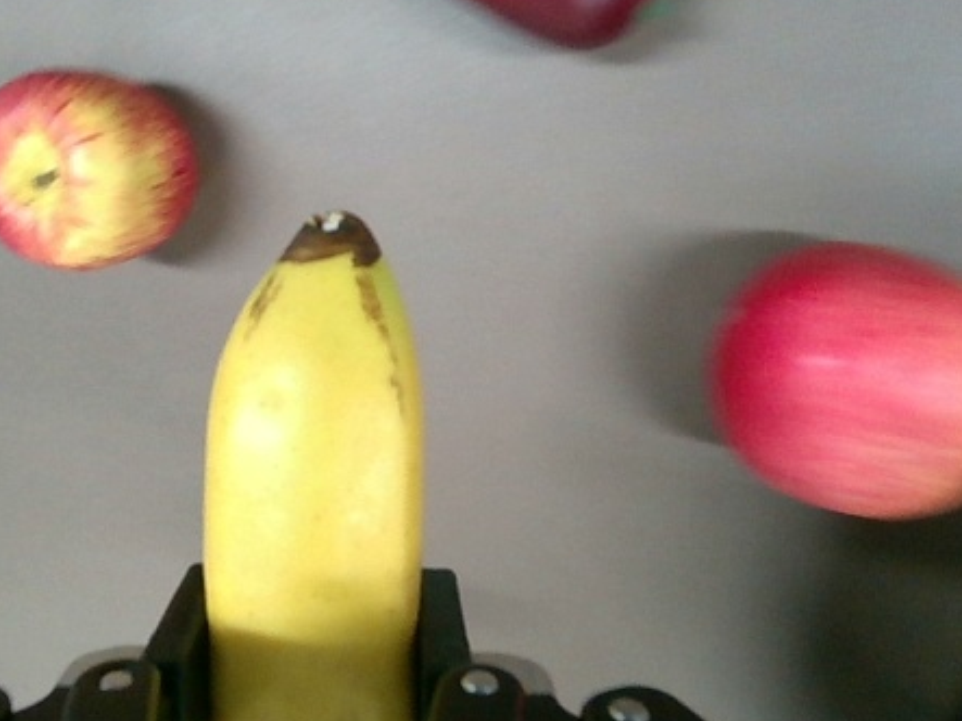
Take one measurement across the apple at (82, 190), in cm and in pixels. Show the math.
Real span ≈ 6.7 cm
Endpoints: (82, 70), (82, 268)
Span in the image = 268 - 70 = 198 px
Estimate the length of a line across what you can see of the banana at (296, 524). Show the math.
Real span ≈ 3.6 cm
Endpoints: (205, 524), (422, 524)
Span in the image = 422 - 205 = 217 px
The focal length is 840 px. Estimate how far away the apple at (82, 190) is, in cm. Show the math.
Depth = focal length · real span / span in the image = 840 · 6.7 / 198 = 28.4 cm
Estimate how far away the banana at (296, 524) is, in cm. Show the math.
Depth = focal length · real span / span in the image = 840 · 3.6 / 217 = 13.9 cm
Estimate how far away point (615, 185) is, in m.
0.29
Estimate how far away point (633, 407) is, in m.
0.30
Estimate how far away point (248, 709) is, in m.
0.14
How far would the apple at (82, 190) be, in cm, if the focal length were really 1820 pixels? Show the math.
Depth = focal length · real span / span in the image = 1820 · 6.7 / 198 = 61.6 cm
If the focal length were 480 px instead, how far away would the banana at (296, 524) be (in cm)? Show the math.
Depth = focal length · real span / span in the image = 480 · 3.6 / 217 = 8.0 cm
